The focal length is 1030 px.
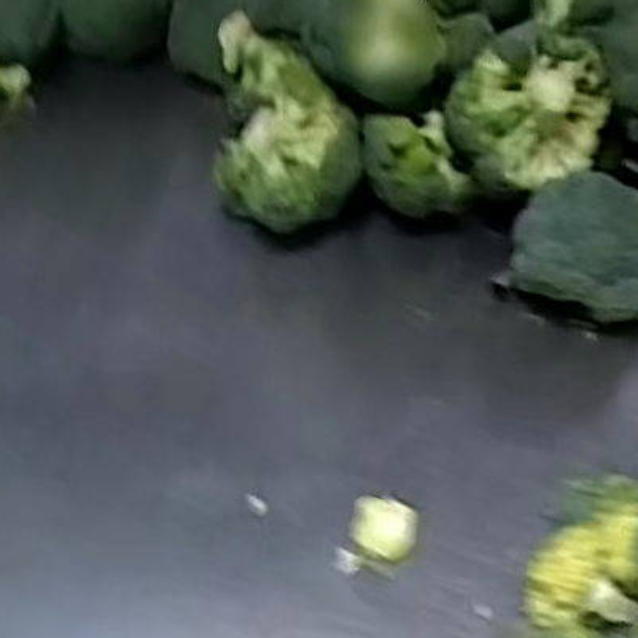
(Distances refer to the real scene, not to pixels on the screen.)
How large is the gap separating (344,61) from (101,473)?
376 mm

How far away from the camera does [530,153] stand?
0.797m

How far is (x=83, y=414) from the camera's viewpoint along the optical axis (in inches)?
28.81

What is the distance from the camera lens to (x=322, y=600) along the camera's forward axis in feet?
2.110

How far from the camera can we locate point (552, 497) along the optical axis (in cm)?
68.4

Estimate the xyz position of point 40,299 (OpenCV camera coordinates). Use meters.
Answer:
(-0.215, -0.015, 0.790)

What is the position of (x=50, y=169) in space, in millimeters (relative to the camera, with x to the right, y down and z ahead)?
(-256, -143, 973)

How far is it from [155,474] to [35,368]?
150 mm

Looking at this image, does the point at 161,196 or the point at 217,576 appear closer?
the point at 217,576

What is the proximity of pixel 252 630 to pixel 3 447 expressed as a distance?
0.727 ft

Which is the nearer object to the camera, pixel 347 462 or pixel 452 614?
pixel 452 614

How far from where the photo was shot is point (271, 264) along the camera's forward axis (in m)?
0.832

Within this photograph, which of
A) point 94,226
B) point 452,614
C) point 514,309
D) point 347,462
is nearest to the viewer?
point 452,614

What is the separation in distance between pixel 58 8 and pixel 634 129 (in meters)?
0.529

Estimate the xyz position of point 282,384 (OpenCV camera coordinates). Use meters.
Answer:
(-0.026, 0.046, 0.738)

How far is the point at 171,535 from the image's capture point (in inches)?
26.58

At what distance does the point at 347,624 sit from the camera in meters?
0.633

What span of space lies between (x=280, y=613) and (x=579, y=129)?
1.452 feet

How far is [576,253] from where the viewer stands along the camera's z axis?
0.750 metres

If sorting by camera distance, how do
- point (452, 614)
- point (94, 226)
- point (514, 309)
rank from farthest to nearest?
point (94, 226)
point (514, 309)
point (452, 614)

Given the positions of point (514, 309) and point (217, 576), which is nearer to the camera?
point (217, 576)

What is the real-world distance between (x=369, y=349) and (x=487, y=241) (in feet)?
0.456

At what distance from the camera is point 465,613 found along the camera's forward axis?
639 mm
